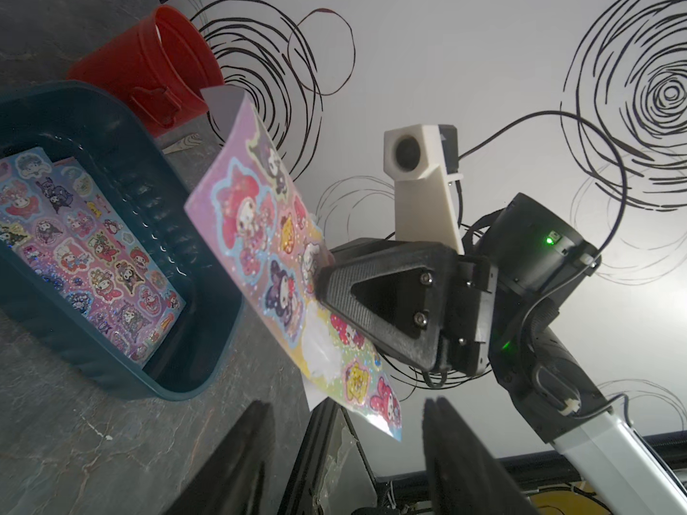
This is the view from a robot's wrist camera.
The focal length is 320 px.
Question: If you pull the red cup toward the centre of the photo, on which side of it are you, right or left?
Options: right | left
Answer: right

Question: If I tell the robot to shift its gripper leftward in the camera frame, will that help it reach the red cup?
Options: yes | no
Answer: yes

